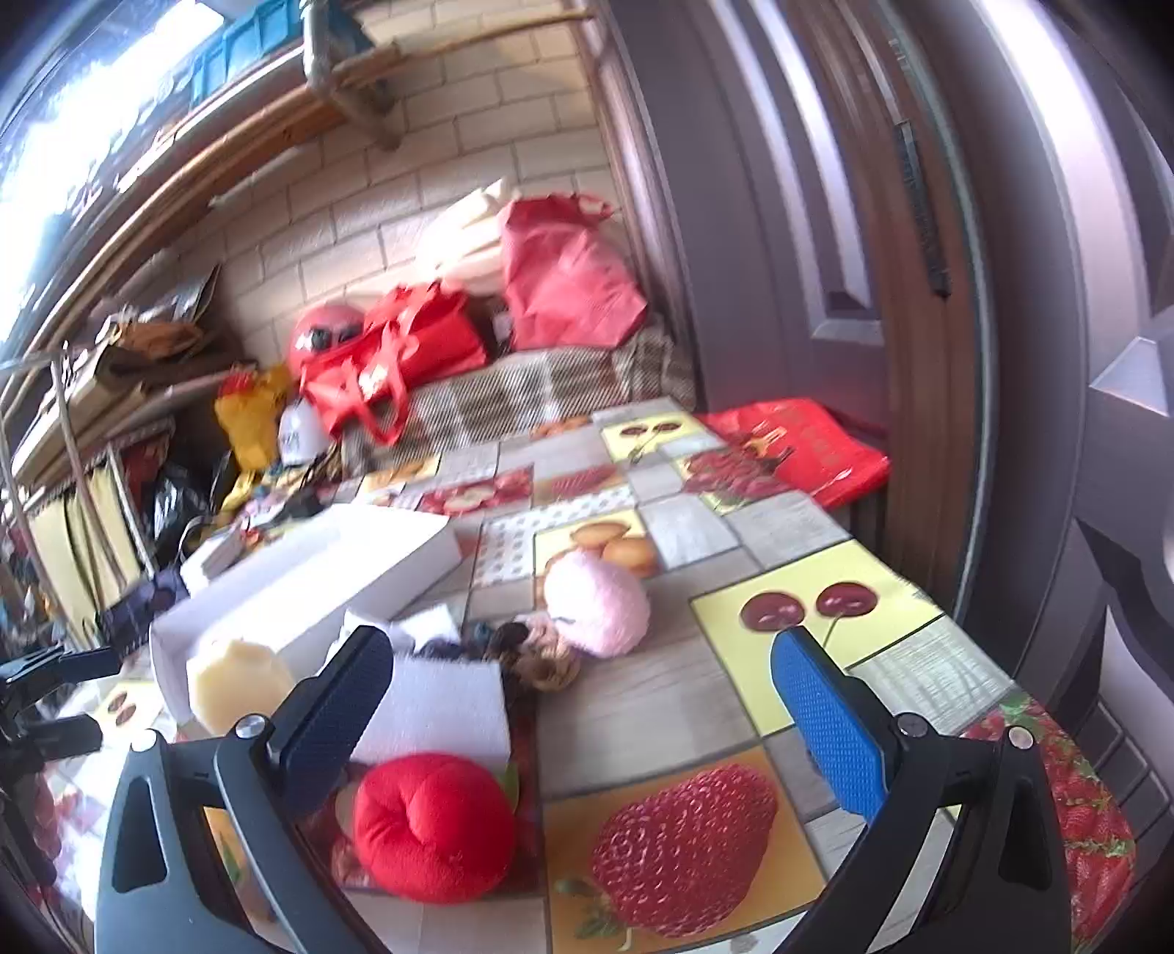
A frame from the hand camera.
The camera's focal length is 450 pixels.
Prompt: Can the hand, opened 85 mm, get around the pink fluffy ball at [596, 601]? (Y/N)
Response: Y

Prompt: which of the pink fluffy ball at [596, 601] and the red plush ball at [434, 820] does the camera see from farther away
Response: The pink fluffy ball

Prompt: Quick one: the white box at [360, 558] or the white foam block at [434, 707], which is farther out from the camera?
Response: The white box

